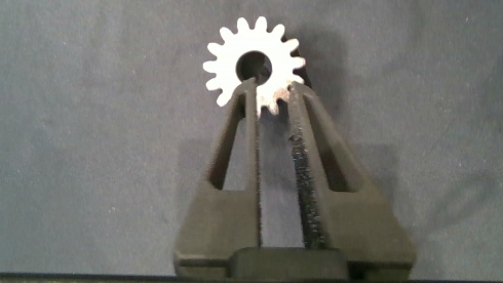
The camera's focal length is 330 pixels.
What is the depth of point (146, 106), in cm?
17.2
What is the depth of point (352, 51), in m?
0.16
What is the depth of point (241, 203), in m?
0.07
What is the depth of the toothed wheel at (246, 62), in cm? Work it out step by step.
Physical span ≈ 3.9 cm
Endpoints: (212, 53), (301, 77)
Apparent span = √((301 − 212)² + (77 − 53)²) = 92 px
Depth = focal length × physical span ÷ apparent span = 330 × 3.9 ÷ 92 = 14.0 cm
